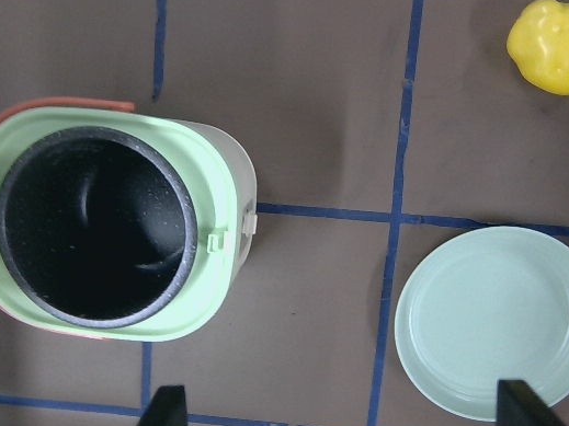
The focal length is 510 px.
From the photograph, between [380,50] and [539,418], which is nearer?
[539,418]

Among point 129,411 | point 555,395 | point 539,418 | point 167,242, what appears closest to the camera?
point 539,418

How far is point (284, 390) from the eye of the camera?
0.546m

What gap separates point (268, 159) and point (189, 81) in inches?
4.25

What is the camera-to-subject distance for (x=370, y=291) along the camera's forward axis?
0.518 meters

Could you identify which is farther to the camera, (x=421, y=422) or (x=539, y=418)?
(x=421, y=422)

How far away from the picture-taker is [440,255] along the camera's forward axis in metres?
0.489

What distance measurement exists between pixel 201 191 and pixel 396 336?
269 millimetres

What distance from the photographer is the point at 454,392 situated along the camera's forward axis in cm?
51.5

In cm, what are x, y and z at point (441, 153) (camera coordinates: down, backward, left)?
(-5.8, -48.8, -15.3)

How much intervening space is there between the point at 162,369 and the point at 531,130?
45.0 centimetres

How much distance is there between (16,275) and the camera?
0.346 metres

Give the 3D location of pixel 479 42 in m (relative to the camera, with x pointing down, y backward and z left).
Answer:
(-0.161, -0.466, -0.183)

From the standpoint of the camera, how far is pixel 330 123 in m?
0.493

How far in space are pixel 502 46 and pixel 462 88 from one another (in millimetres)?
52

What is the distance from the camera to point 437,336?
0.510m

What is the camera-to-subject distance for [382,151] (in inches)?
19.40

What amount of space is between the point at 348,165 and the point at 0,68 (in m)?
0.361

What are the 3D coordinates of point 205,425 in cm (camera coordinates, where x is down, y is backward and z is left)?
(23.3, -56.1, 8.6)

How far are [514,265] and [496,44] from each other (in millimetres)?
214

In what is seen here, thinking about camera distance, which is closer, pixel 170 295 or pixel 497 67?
pixel 170 295

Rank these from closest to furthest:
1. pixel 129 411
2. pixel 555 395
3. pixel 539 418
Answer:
pixel 539 418, pixel 555 395, pixel 129 411

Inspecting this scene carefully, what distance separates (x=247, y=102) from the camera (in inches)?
19.57
